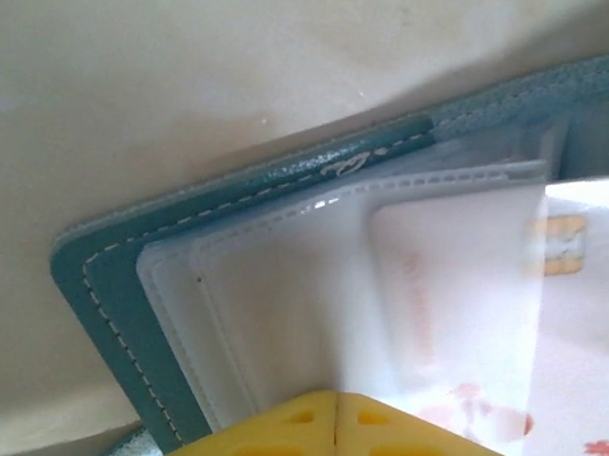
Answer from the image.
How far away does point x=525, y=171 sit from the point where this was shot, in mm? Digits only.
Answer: 78
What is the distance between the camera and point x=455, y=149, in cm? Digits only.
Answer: 7.8
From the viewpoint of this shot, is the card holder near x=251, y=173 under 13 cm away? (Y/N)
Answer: Y
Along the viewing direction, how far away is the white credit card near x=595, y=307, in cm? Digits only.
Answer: 8.7
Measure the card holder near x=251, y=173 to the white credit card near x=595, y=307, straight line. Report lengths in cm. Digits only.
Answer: 6.6
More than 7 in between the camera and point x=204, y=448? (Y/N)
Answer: N
